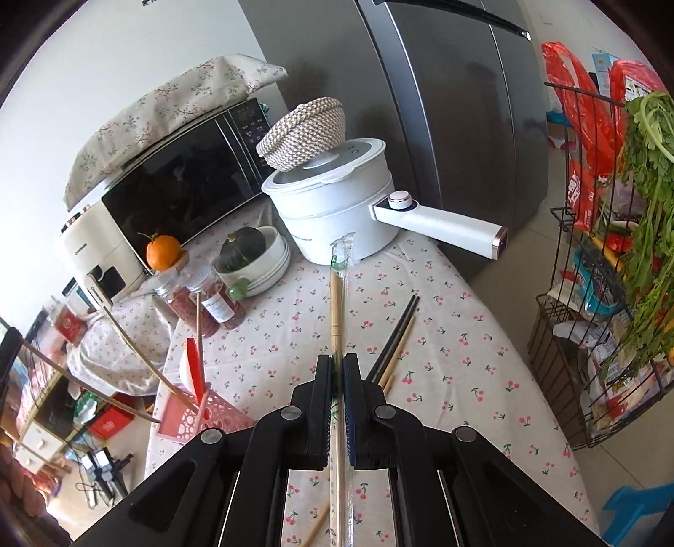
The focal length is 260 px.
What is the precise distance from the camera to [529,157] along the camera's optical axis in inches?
24.58

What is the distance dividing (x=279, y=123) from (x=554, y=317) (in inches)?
22.40

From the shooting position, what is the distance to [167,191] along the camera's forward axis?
47.2cm

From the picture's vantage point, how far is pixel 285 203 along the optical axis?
1.291 feet

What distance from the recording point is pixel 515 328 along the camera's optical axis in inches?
22.24

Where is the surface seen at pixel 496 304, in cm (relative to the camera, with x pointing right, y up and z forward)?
(44.5, -2.4, 63.6)

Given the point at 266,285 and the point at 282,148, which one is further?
the point at 266,285

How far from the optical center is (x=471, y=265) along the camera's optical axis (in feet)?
2.253

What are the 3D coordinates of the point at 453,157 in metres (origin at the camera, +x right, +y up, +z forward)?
(0.240, 0.290, 0.451)

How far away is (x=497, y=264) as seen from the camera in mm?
730

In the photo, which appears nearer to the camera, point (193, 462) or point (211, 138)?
point (193, 462)

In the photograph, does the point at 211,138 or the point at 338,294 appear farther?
the point at 211,138

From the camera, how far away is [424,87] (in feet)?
1.109

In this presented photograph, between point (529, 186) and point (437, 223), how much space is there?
760 mm

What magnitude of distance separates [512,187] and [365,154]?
570 millimetres

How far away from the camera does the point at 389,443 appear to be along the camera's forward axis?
66 mm

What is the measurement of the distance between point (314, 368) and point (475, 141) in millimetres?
587

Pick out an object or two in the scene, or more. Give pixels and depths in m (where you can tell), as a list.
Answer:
- white electric pot (337, 210): 0.384 m
- wooden chopstick (395, 336): 0.337 m
- pink basket (202, 417): 0.224 m
- wire rack (589, 295)
